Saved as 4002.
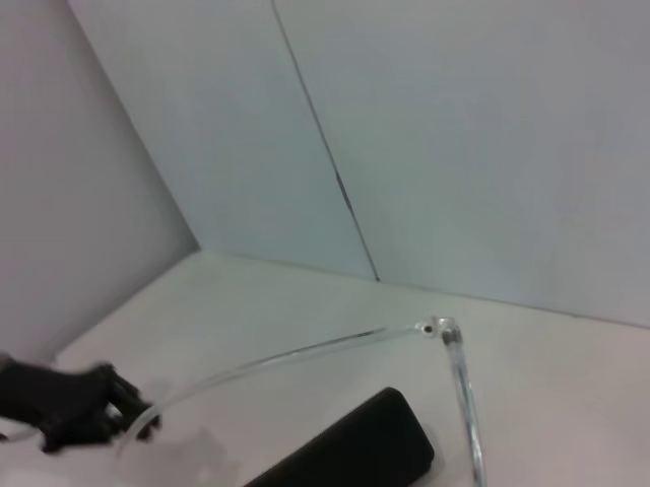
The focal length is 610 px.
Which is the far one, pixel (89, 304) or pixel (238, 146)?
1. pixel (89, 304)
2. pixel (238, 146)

1

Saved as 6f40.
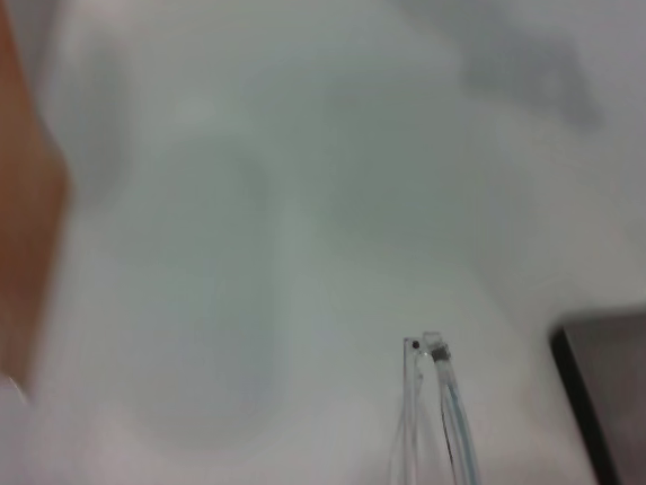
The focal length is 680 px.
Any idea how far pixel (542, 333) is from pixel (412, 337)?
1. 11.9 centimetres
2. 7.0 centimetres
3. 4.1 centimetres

2

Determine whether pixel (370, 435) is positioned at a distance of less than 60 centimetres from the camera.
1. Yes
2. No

1

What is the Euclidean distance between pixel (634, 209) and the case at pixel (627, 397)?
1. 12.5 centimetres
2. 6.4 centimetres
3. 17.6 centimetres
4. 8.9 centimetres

1

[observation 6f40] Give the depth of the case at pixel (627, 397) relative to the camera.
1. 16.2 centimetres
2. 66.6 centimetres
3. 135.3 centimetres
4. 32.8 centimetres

4

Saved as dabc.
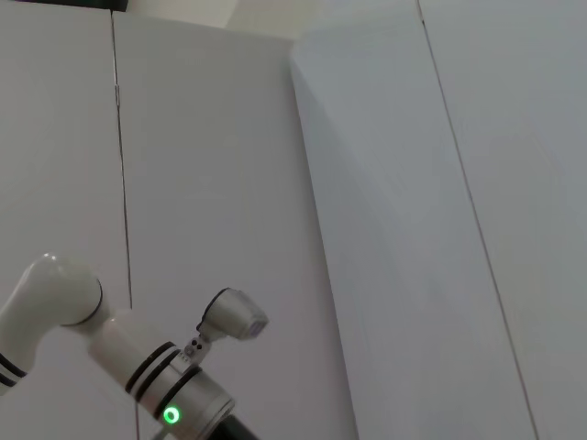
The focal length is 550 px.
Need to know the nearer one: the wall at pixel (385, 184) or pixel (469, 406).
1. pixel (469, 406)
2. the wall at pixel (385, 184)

1

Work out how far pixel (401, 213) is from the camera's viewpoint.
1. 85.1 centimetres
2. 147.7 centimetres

1

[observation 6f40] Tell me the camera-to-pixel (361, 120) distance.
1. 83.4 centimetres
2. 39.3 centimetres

2

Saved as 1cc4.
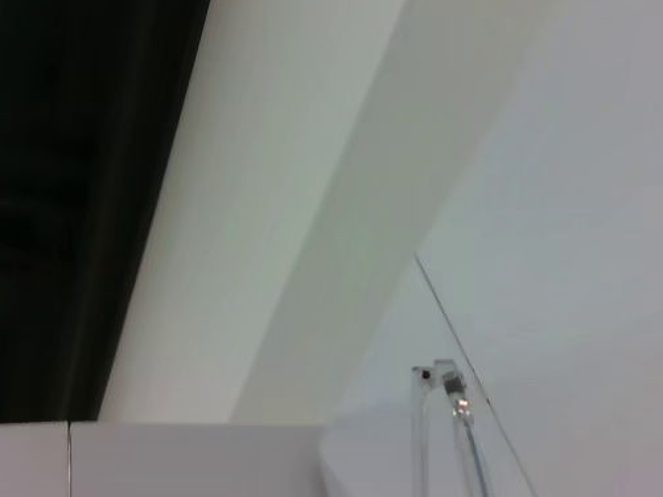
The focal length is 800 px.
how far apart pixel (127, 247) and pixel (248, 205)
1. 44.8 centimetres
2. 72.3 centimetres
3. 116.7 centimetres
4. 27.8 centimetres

3

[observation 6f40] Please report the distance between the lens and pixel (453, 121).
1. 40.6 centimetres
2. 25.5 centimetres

1

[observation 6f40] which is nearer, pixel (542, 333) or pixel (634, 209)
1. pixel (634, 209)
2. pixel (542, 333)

2

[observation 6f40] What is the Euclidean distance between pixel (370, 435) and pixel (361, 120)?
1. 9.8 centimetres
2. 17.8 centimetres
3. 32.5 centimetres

2

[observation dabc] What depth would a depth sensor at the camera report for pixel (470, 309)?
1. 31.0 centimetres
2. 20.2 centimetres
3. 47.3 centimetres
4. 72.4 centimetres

4

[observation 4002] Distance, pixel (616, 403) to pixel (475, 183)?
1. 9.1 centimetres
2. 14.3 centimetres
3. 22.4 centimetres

3

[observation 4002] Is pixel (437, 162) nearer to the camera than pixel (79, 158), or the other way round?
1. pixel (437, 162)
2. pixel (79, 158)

1

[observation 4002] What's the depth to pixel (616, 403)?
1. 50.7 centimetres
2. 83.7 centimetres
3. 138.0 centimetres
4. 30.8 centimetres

1

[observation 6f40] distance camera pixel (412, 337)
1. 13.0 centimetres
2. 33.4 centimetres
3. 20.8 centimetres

2

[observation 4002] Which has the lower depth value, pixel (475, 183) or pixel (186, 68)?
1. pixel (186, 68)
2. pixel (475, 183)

2

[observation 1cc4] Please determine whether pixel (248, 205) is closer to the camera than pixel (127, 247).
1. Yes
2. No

1

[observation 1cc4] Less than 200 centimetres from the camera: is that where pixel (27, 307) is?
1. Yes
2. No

2

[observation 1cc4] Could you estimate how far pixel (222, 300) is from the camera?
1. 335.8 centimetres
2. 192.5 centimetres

2

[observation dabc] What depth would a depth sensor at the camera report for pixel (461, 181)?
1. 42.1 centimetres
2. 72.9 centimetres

2

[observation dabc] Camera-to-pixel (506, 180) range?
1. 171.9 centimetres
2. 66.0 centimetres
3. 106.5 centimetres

2

